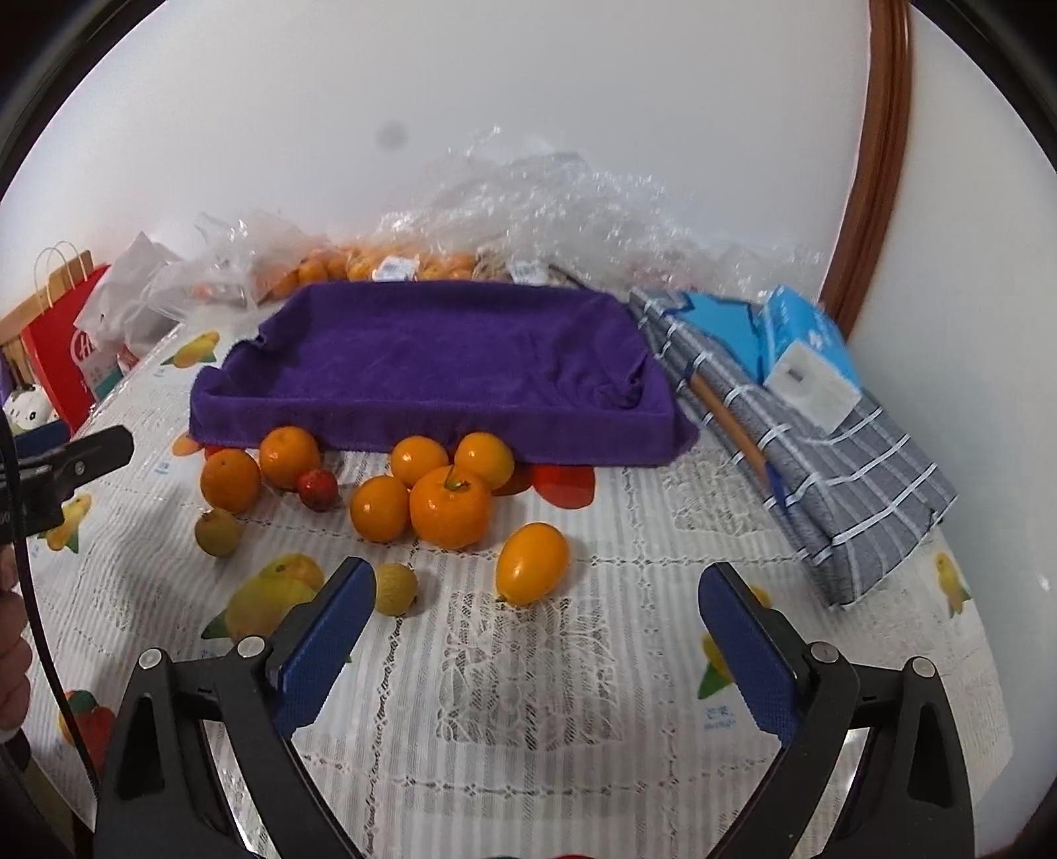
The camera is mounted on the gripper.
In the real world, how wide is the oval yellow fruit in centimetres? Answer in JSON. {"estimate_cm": 3.2}
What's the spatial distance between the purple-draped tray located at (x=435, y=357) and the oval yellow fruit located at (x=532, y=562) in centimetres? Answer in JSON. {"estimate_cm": 21.5}
